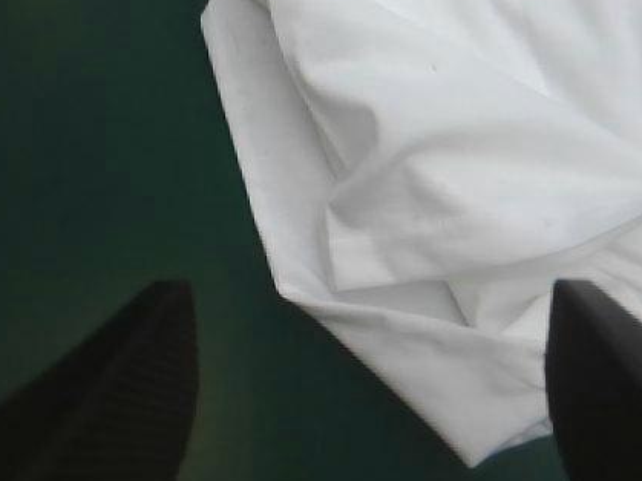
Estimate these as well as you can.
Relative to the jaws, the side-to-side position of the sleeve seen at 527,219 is six centimetres to the right.
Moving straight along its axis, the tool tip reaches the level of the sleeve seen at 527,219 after fourteen centimetres.
